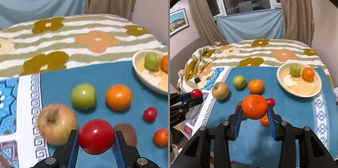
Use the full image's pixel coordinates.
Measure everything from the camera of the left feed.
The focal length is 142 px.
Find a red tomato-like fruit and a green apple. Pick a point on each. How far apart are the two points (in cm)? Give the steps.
Red tomato-like fruit: at (96, 136), depth ≈ 10.3 cm
Green apple: at (83, 96), depth ≈ 27.7 cm
Gap across the image ≈ 4.2 cm
Depth gap = 27.7 − 10.3 = 17.4 cm
Straight-line distance = √(gap across the image² + depth gap²) = √(4.2² + 17.4²) = 17.9 cm
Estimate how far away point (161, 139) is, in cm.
24.3
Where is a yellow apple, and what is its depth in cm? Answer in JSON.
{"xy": [56, 123], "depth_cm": 21.8}
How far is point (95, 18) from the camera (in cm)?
110.1
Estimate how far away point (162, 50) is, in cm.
83.5
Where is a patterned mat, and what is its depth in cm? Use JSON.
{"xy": [5, 100], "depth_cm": 30.2}
